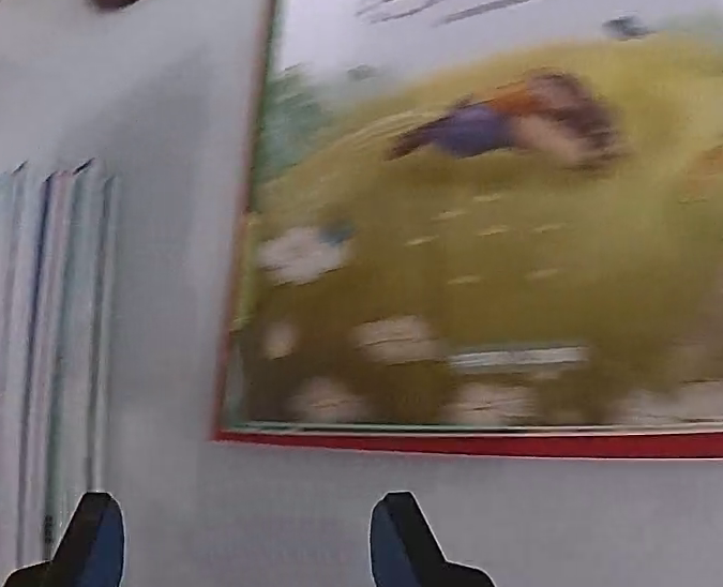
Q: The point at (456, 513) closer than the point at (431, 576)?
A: nope
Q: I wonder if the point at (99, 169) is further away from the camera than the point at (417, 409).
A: yep
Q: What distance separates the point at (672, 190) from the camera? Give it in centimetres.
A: 14.1
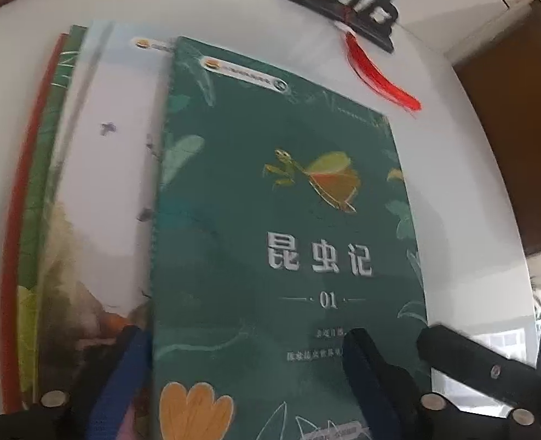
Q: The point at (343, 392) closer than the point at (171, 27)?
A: yep
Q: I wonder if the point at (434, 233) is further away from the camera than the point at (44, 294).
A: yep
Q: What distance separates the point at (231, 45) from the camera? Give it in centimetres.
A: 22.3
